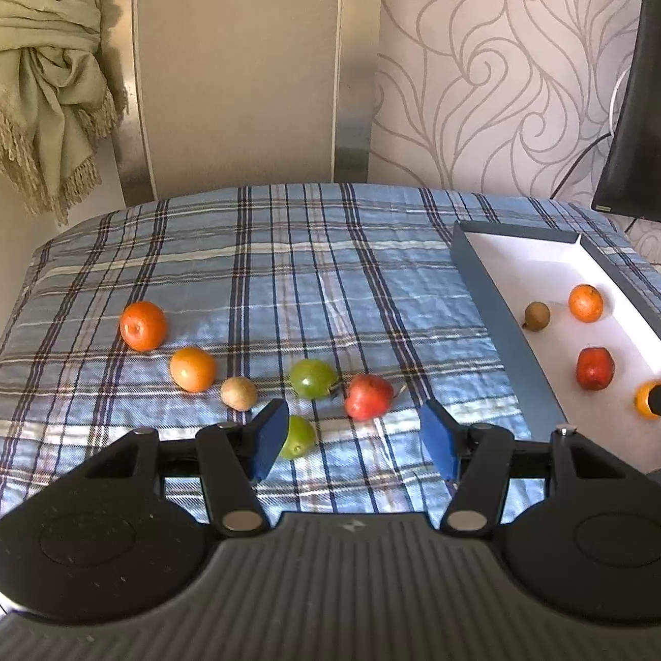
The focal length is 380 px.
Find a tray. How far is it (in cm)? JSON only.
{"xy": [504, 325], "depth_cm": 27.4}
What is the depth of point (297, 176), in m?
0.538
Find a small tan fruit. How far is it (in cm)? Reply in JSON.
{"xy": [239, 392], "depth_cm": 23.0}
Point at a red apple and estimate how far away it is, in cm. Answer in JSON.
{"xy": [369, 396], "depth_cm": 22.7}
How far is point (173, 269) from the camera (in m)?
0.353
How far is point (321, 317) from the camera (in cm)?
31.2
